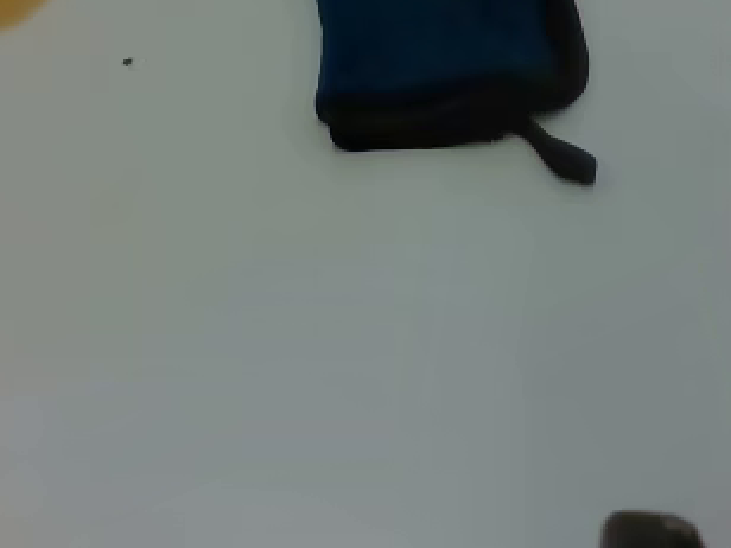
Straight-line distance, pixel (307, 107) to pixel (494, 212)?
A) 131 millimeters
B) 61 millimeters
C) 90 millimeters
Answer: C
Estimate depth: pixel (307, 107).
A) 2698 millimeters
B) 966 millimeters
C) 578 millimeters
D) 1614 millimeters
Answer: C
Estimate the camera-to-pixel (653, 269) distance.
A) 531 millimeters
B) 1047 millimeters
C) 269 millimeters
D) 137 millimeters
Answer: A
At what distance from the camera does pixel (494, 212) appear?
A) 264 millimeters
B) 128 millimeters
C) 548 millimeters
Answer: C
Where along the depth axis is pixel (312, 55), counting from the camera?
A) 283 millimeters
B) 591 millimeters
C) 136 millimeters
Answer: B
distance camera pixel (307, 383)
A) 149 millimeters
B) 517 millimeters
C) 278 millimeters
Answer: B
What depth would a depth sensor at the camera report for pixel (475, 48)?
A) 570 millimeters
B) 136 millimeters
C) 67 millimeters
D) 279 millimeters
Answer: A
